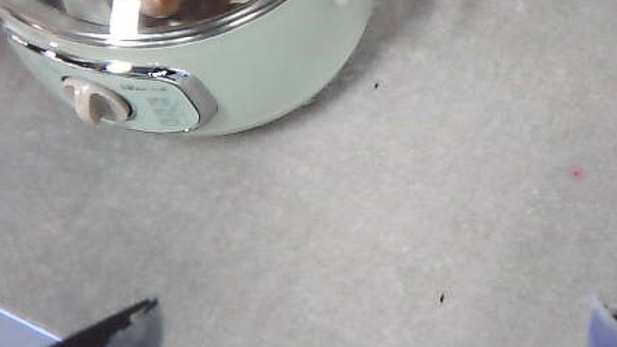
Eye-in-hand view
What is the Euclidean distance from the gripper fingertips to the pot seen at (274, 14) (inches)? 9.6 inches.
